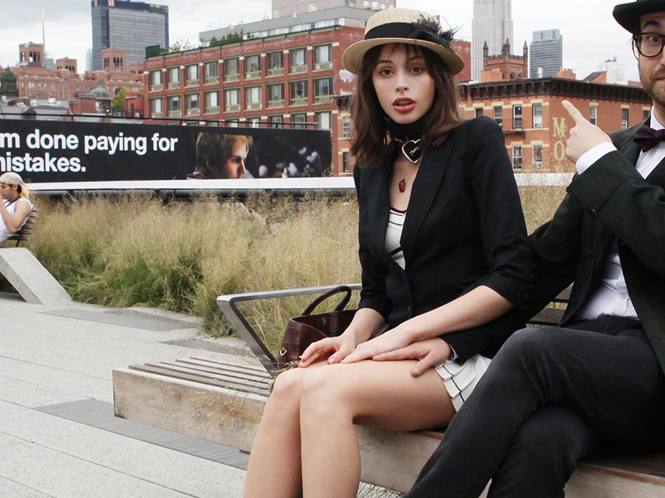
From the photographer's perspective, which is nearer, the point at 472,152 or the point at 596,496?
the point at 596,496

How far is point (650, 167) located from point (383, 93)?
82 centimetres

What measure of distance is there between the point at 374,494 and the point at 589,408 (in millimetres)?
1504

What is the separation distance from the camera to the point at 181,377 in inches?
145

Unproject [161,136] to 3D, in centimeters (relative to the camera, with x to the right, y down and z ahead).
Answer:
(-448, -296, 2758)

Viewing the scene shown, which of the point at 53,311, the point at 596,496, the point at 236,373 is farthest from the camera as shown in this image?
the point at 53,311

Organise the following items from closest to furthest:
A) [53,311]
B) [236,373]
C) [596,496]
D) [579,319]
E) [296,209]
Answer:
[596,496]
[579,319]
[236,373]
[53,311]
[296,209]

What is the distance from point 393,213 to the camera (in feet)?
10.4

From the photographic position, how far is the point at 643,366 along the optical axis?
2395 millimetres

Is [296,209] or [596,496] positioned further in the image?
[296,209]

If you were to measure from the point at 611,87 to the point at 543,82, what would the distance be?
666 cm

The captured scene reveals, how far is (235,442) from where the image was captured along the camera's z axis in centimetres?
334

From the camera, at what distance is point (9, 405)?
19.0 ft

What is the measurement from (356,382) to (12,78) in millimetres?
60816

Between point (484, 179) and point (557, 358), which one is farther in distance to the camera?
point (484, 179)

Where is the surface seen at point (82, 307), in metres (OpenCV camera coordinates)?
(-2.43, 0.57, 10.21)

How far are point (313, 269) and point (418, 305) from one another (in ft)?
14.4

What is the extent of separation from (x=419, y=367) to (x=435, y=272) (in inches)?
17.5

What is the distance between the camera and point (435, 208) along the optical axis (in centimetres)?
302

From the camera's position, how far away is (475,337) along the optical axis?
2855 millimetres

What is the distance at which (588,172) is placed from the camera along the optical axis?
2.53m

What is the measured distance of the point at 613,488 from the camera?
2285 mm

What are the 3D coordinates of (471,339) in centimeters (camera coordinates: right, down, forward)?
(38, 25, 285)
